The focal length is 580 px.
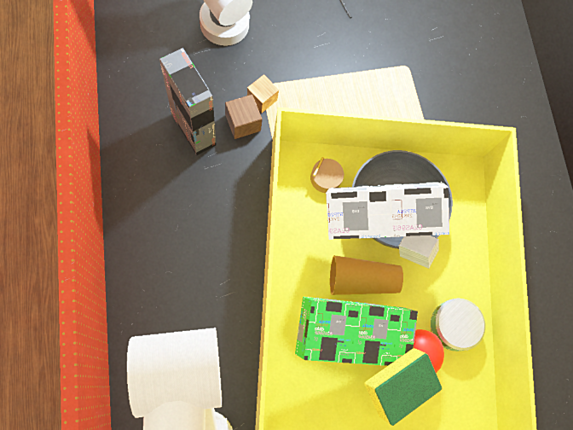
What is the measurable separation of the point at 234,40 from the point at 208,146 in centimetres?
21.9

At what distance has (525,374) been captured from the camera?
868 millimetres

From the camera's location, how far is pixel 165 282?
3.180ft

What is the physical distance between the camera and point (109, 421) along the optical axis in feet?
2.931

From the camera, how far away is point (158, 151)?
103.3 cm

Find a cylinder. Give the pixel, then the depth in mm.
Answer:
(327, 175), 1018 mm

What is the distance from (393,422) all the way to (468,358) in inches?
8.34

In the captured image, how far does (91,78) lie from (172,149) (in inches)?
7.21

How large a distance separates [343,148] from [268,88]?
0.173 metres

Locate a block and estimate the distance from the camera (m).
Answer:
[419,249], 0.911 m

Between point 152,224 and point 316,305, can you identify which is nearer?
point 316,305

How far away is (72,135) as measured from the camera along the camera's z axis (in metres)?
0.827

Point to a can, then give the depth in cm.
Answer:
[458,324], 95.4 cm

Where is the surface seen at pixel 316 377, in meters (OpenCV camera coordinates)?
(0.049, 0.263, 0.944)

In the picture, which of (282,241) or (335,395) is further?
(282,241)

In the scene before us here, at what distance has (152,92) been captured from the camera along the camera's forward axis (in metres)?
1.064

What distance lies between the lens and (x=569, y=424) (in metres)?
0.962

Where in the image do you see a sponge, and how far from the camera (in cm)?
(403, 386), 84.2 cm

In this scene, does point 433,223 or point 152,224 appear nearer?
point 433,223

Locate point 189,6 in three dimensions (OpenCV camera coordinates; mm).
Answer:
(-186, -400, 1122)

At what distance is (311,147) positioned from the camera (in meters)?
1.058
